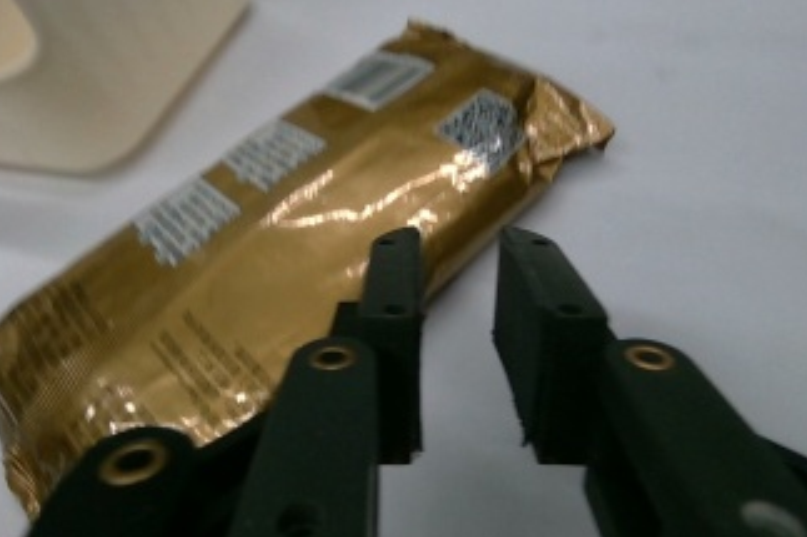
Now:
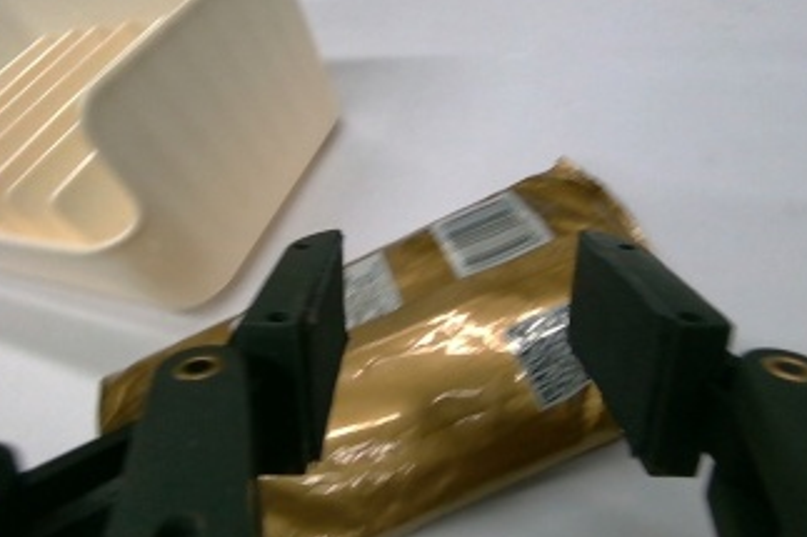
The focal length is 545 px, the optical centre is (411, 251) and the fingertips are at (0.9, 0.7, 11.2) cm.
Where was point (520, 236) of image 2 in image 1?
[406, 71]
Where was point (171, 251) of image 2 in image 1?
[71, 95]
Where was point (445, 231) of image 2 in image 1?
[339, 87]
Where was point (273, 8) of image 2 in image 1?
out of view
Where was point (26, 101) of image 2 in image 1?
out of view
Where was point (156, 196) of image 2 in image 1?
[55, 28]
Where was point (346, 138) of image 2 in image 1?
[257, 20]
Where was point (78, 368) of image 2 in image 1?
out of view
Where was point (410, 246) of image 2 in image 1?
[311, 106]
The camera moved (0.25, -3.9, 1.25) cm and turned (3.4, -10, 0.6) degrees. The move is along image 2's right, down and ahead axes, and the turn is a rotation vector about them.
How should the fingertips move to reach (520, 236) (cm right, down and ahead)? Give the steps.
Same point in image 1: (406, 71)
Lens distortion: small
Corrected for the turn = (406, 71) rotated by (-3.4, 10, -0.6) degrees = (499, 104)
Disparity in y = 104 - 236 = -132 px
Pixels from centre = 104 - 251 = -147 px
Depth = (focal length · move down - pixels from centre · move ahead) / disparity = (545 · (-3.9) - (-147) · 1.25) / (-132) = (-2125.5 - (-183.75)) / (-132) = -1941.75 / (-132) = 14.7 cm
Right of the camera = (x - centre x) · depth / focal length = (520 - 411) · 14.7 / 545 = 2.9 cm
Down from the camera = (y - centre y) · depth / focal length = (236 - 251) · 14.7 / 545 = -0.4 cm
Offset = (right, down, depth) - fingertips = (2.9, -0.4, 14.7) - (0.9, 0.7, 11.2) = (2.0, -1.1, 3.5) cm
Between the fingers? no
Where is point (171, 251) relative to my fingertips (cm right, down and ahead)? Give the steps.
Same point in image 1: (71, 95)
Lens distortion: small
Corrected for the turn = (71, 95) rotated by (-3.4, 10, -0.6) degrees = (194, 144)
Disparity in y = 144 - 251 = -107 px
Pixels from centre = 144 - 251 = -107 px
Depth = (focal length · move down - pixels from centre · move ahead) / disparity = (545 · (-3.9) - (-107) · 1.25) / (-107) = (-2125.5 - (-133.75)) / (-107) = -1991.75 / (-107) = 18.6 cm
Right of the camera = (x - centre x) · depth / focal length = (171 - 411) · 18.6 / 545 = -8.2 cm
Down from the camera = (y - centre y) · depth / focal length = (251 - 251) · 18.6 / 545 = 0.0 cm
Offset = (right, down, depth) - fingertips = (-8.2, 0.0, 18.6) - (0.9, 0.7, 11.2) = (-9.1, -0.7, 7.4) cm
Between the fingers? no
